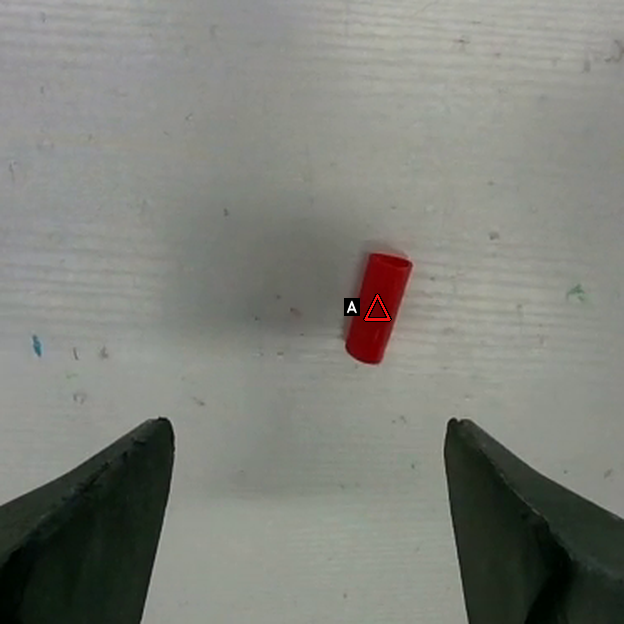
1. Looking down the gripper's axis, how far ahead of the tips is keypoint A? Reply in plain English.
Looking down the gripper's axis, the fingertips are behind keypoint A by 45 millimeters.
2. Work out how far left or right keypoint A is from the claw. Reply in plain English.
Measured sideways from the fingers, the position of keypoint A is 15 millimeters to the right.
